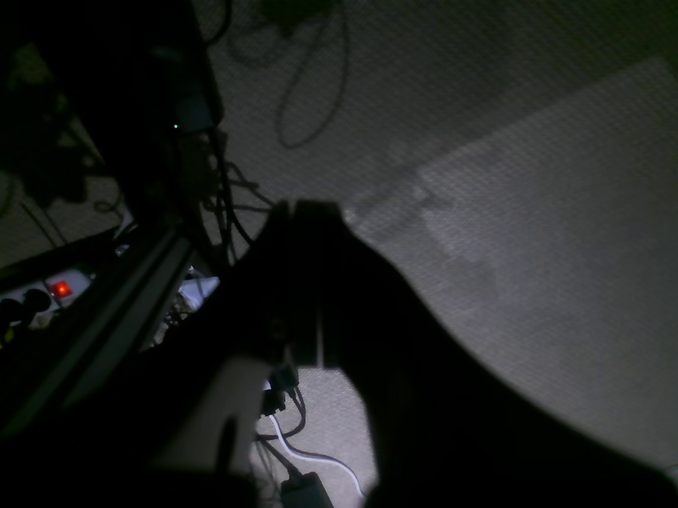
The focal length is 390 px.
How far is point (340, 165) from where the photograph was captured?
1.661ft

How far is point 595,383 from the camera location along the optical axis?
27.85 inches

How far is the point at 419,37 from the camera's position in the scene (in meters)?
0.472

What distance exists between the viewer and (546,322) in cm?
64.5

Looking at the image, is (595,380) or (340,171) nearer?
(340,171)

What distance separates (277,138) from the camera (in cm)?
48.3

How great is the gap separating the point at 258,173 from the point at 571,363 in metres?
0.603

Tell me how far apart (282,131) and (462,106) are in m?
0.231

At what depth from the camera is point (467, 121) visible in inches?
20.25

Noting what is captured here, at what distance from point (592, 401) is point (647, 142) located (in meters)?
0.448

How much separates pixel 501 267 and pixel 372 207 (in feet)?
0.730

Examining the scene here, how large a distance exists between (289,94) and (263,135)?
59 millimetres

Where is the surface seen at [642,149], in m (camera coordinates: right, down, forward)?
(0.421, -0.146, 0.568)

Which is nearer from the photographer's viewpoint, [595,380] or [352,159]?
[352,159]

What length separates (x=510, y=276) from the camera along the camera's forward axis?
1.982 ft

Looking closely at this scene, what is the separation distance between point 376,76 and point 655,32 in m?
0.362

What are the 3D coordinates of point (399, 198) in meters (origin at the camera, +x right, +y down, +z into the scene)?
(0.080, -0.076, 0.534)

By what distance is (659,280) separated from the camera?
25.65 inches

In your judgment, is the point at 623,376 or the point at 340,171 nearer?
the point at 340,171

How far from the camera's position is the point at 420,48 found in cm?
47.6

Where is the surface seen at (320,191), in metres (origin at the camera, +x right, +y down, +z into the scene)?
(-0.025, -0.083, 0.513)
